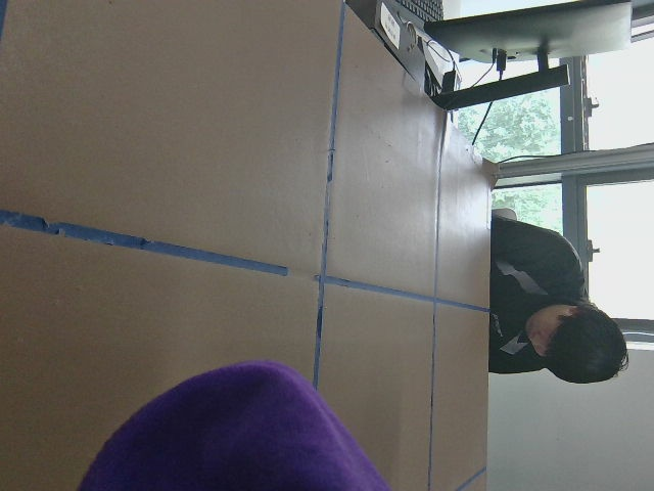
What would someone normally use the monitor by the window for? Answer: Displaying a computer's screen
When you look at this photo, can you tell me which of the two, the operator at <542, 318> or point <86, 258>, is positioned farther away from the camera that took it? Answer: The operator at <542, 318>.
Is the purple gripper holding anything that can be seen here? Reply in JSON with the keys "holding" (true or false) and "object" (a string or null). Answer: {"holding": false, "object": null}
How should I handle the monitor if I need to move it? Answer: Unplug its cables first, then lift it with both hands without pressing on the screen.
